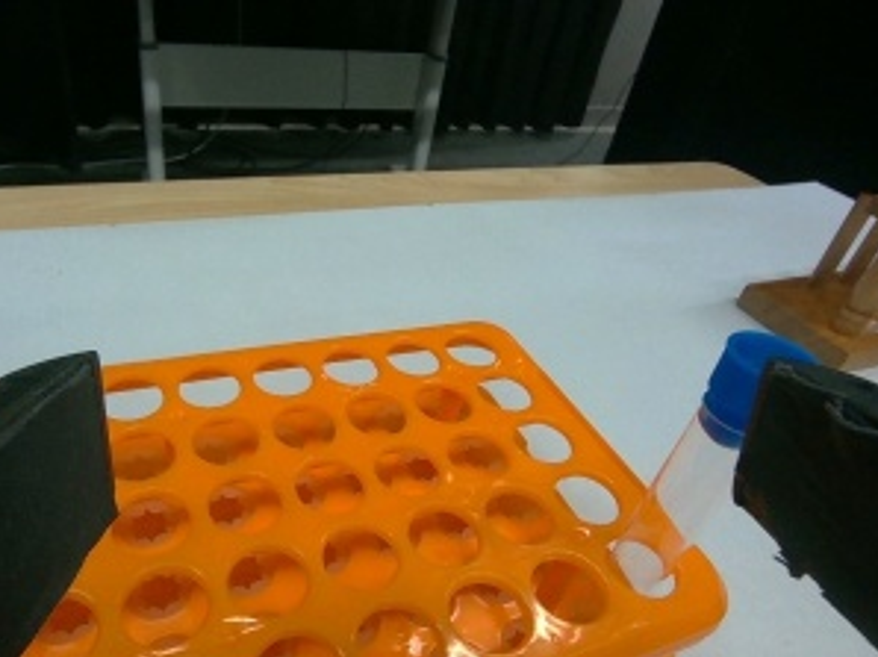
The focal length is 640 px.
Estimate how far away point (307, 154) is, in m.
2.075
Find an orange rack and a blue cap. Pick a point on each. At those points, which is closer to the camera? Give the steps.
Orange rack: pixel (378, 496), depth ≈ 16.7 cm
Blue cap: pixel (732, 399), depth ≈ 10.8 cm
Compare the depths: 10.8 < 16.7
Closer to the camera: blue cap
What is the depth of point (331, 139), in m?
2.204
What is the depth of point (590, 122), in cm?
268.5
